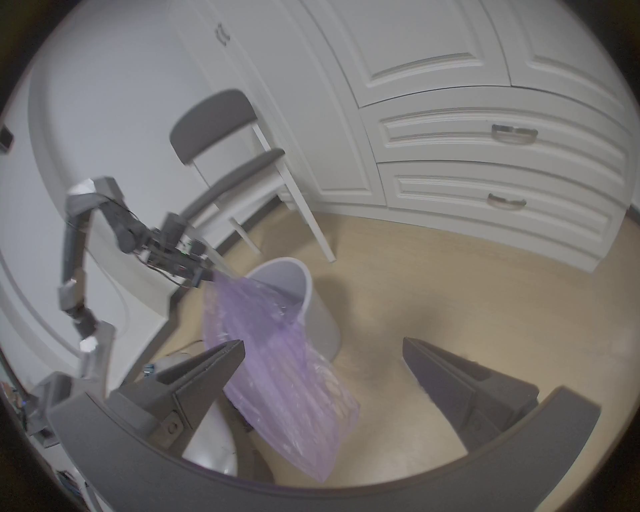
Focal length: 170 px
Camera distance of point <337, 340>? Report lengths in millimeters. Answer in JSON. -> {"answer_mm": 420}
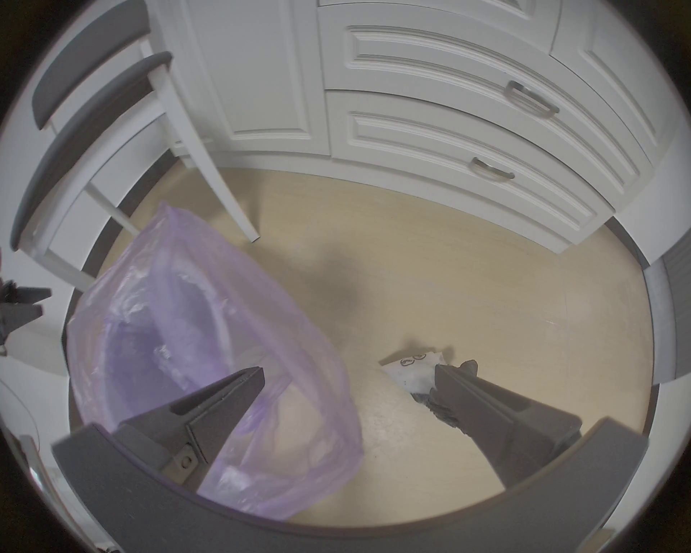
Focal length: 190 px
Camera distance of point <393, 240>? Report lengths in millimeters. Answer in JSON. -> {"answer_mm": 439}
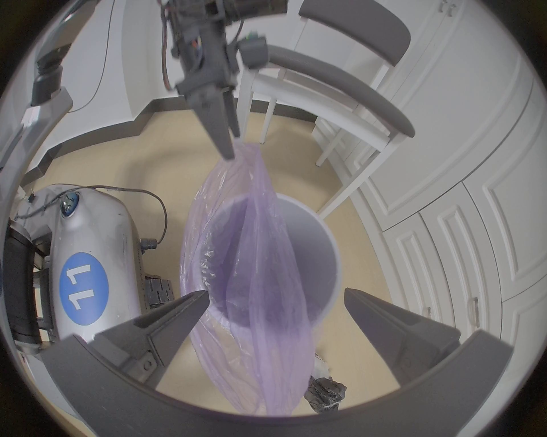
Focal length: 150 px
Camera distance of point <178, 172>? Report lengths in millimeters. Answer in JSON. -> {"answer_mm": 504}
